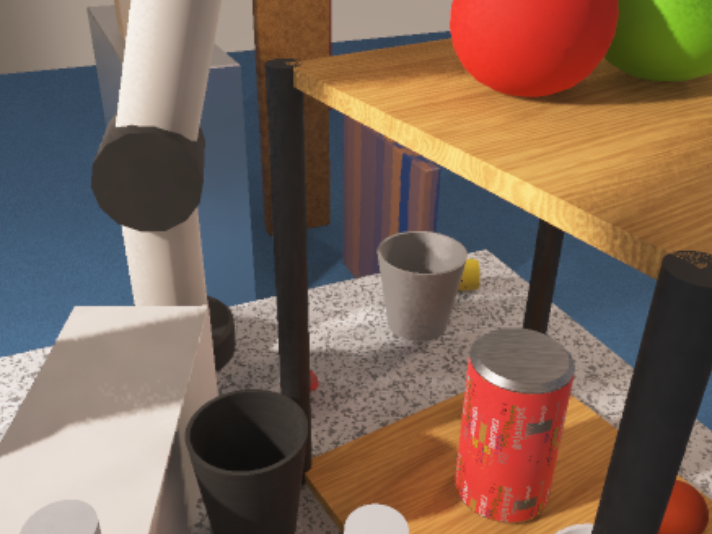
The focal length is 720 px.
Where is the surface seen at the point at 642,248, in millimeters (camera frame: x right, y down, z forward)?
(87, -6, 220)

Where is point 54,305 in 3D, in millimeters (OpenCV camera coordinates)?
(-892, 113, 2120)

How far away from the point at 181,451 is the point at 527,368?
227 mm

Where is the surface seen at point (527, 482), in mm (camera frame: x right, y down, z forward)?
(112, 141, 475)

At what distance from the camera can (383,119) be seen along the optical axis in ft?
1.054

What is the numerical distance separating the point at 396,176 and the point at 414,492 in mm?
1395

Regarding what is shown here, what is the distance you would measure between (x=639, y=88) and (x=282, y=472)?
0.286 metres

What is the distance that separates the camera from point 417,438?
56.7 centimetres

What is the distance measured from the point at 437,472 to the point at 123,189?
1.035 ft

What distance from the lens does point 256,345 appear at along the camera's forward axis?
0.684 metres

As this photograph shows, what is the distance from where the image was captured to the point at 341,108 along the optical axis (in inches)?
13.78

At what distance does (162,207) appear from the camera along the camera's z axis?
550 mm

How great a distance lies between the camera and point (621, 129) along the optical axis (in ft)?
0.997

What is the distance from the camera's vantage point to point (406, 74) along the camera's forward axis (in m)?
0.373

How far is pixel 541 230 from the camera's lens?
57.7cm

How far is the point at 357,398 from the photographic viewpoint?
62.3cm
